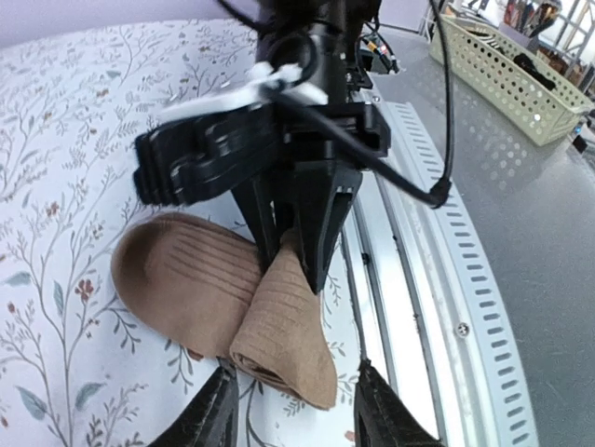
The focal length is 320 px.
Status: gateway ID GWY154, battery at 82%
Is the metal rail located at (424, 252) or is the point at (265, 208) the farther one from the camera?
the metal rail located at (424, 252)
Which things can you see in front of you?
I can see a brown ribbed strip of material, black gripper parts, a patterned cloth, metal railing along the table edge and a plastic basket.
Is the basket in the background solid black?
No, it's pale yellowish-beige.
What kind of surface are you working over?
A white cloth with a leafy floral print
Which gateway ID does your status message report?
GWY154
